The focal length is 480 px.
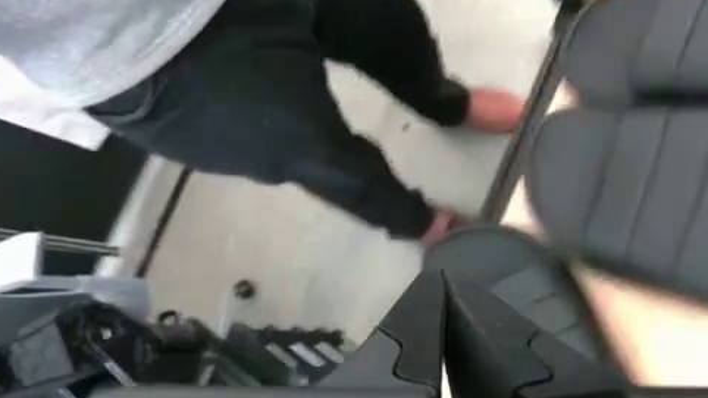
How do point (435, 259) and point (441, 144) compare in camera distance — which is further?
point (441, 144)

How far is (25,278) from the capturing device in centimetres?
96.0

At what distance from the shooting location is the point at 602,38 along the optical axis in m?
0.304

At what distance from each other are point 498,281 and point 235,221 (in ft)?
5.036

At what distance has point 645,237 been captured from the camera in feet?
0.841

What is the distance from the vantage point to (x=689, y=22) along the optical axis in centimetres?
25.7

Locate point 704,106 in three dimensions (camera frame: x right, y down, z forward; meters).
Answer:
(0.200, -0.053, 0.253)

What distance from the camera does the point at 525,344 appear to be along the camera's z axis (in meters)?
0.066

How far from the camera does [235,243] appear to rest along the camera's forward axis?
175.3 cm

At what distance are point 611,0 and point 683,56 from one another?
71mm

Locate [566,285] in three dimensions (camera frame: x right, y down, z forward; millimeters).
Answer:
(144, 59, 309)

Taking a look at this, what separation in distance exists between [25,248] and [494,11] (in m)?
1.241

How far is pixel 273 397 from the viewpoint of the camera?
34 millimetres

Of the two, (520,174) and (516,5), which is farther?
(516,5)

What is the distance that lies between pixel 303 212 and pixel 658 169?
138.5cm

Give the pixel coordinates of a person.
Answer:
(143, 28)

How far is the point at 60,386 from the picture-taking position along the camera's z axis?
1.330 ft

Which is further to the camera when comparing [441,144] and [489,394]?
[441,144]
